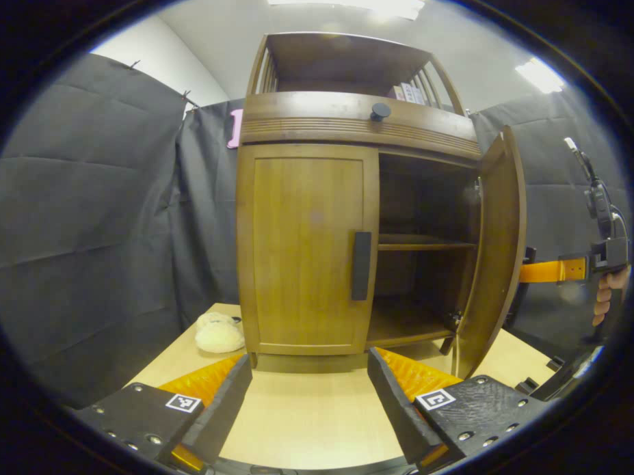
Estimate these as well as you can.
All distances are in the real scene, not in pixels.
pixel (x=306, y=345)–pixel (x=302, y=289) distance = 17.7 centimetres
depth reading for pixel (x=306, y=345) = 47.8 centimetres
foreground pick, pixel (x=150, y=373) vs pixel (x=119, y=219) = pixel (x=150, y=373)
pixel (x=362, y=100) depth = 39.8 centimetres
